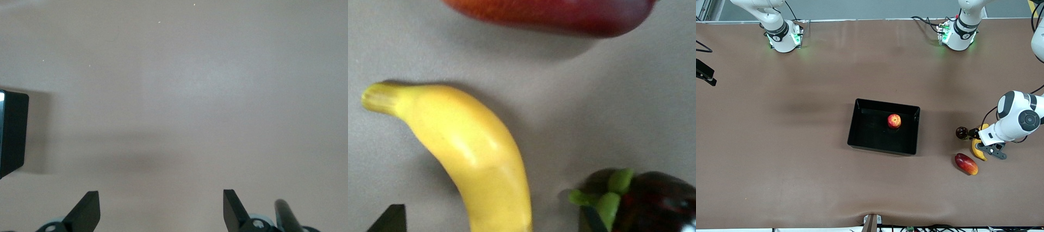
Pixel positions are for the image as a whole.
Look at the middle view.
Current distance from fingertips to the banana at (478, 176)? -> 3.2 cm.
